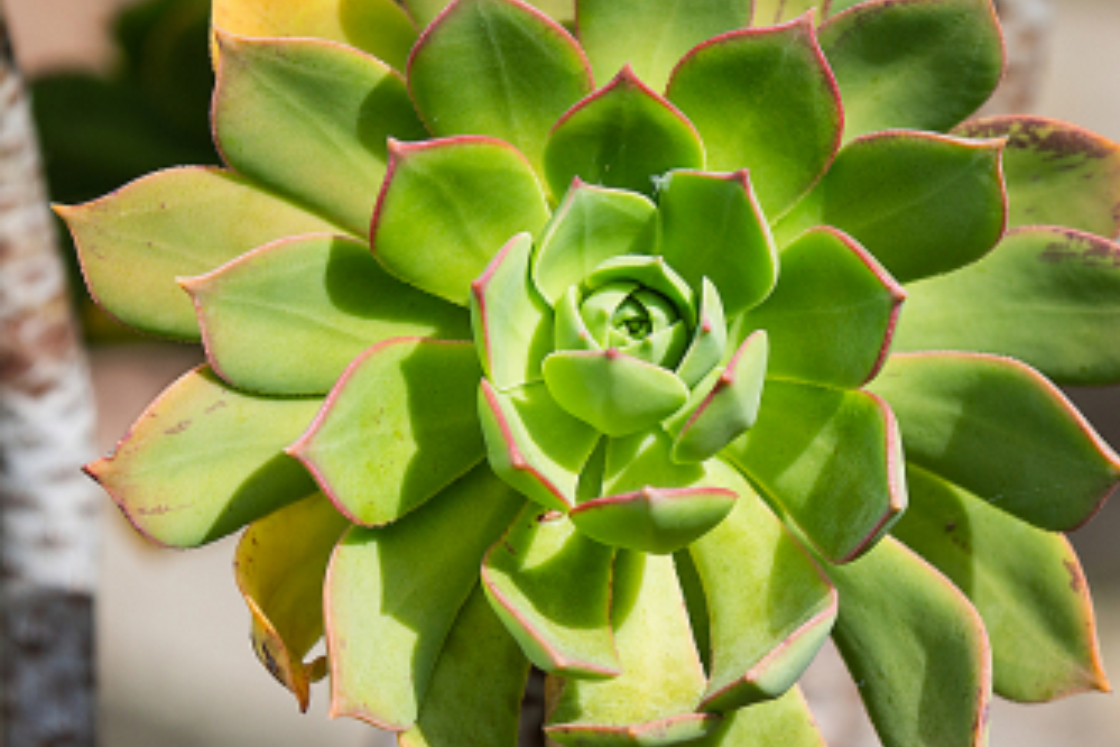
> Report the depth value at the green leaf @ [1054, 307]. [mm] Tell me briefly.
Maybe 290 millimeters.
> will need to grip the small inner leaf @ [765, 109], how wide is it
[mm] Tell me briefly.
Approximately 24 millimeters.
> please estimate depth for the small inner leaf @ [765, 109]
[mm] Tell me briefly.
I'd say 285 millimeters.
